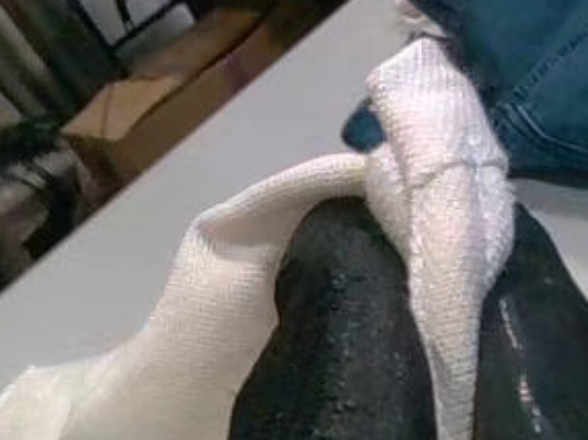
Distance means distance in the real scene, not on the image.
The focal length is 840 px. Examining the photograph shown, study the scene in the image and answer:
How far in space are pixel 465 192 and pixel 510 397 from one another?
0.019m

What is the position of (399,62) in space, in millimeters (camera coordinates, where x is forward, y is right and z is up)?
(85, 11, 16)

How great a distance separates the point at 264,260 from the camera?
0.335ft

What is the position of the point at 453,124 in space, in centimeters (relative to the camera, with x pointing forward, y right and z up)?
(7.6, 1.5, 0.9)

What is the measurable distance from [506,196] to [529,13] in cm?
40.4

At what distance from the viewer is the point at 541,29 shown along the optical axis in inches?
17.04

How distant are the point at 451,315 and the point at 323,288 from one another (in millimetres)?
11

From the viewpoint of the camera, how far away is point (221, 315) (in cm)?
10.6

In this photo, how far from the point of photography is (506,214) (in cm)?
7.2

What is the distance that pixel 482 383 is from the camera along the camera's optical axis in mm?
63

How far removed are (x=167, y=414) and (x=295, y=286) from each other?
0.168 feet

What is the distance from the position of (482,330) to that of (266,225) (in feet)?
0.125

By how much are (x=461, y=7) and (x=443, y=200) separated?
0.457 metres

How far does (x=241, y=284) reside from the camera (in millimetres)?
104

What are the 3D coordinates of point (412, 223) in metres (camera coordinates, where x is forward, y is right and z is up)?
(0.072, 0.010, 0.000)

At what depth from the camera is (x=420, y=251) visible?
0.230 feet

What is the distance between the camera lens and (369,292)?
0.224 ft

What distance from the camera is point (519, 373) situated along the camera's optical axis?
61 millimetres
